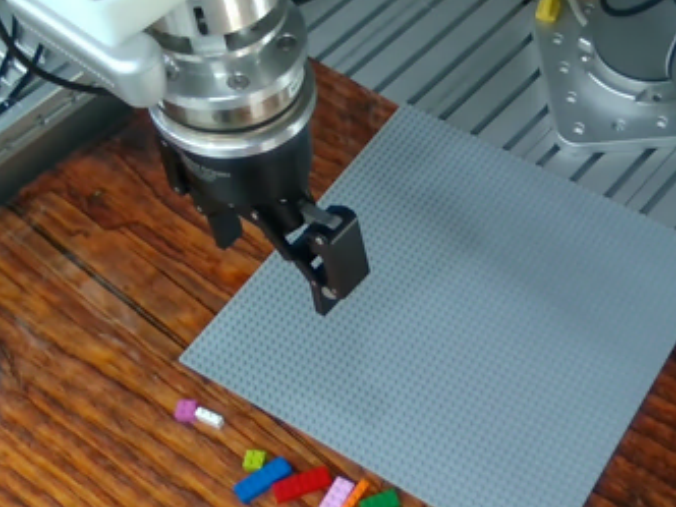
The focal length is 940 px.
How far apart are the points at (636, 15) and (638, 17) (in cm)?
0.3
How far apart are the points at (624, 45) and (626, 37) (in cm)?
1.1
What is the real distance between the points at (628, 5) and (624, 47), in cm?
5.0
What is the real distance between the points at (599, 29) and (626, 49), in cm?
4.5
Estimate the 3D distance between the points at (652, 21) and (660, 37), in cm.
1.8
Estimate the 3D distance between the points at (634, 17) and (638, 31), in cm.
1.4
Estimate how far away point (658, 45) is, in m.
0.925
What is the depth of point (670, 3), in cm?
90.2
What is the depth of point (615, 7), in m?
0.941
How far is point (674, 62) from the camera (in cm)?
92.0
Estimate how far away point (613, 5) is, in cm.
94.3
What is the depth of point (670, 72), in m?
0.936
